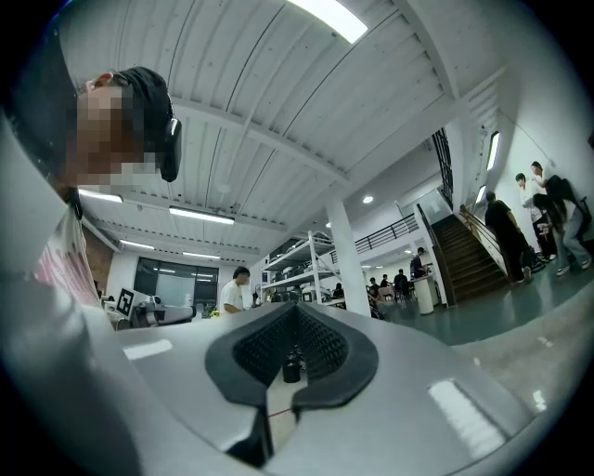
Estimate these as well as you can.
For my depth test, please say which of the spot at (x=314, y=123) and the spot at (x=406, y=168) is the farther object.
Answer: spot at (x=406, y=168)
For my depth test, please say which of the spot at (x=289, y=143) and the spot at (x=313, y=103) is the farther object.
Answer: spot at (x=289, y=143)
For my depth test, please say which of the spot at (x=277, y=157) and the spot at (x=308, y=258) is the farther object.
Answer: spot at (x=308, y=258)
Estimate, in the real 3D scene, the distance from the spot at (x=308, y=258) to the spot at (x=277, y=157). Use cm. Round it. Just the number.
Answer: 184
I want to know how far the spot at (x=344, y=138) is from the camera. Use cm. Round it. Just the number.
Answer: 159
From the spot at (x=289, y=143), how far is the spot at (x=406, y=168)? Use cm. Round it. Just the number.
Answer: 648
Using depth, how far is the spot at (x=344, y=138) from the spot at (x=313, y=103)? Use cm. Round it. Just the number.
Answer: 62
